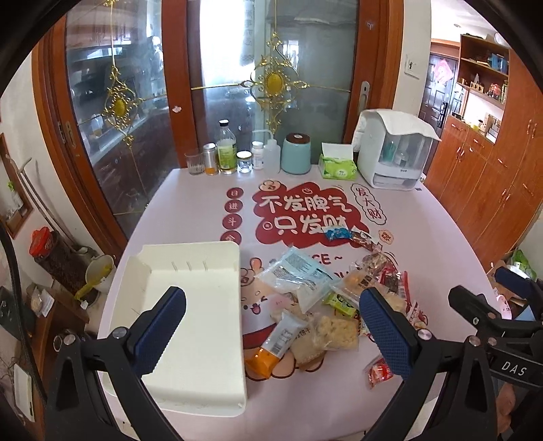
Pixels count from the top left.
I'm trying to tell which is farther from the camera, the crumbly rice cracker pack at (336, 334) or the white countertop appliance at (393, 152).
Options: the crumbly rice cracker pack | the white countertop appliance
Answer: the white countertop appliance
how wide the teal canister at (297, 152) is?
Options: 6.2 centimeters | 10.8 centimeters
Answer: 10.8 centimeters
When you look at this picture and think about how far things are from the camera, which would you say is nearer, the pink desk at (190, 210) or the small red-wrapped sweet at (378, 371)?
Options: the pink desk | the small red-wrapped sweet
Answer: the small red-wrapped sweet
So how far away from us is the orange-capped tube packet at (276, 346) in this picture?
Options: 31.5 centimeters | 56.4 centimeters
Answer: 31.5 centimeters
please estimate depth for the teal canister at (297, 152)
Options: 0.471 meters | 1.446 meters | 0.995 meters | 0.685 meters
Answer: 0.685 meters
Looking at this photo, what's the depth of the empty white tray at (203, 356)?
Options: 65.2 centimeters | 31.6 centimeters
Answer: 31.6 centimeters
